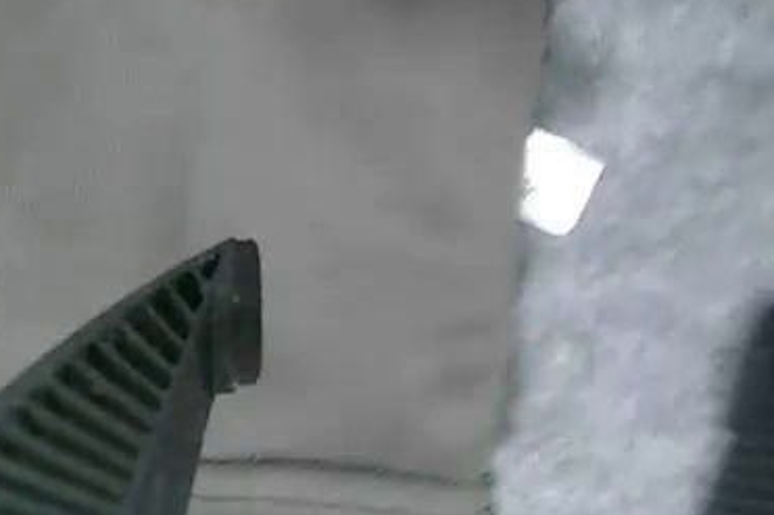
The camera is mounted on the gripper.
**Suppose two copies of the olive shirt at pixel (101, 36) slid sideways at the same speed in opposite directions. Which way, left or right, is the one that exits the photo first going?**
Left

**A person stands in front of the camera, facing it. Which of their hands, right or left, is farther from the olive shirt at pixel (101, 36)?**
Left

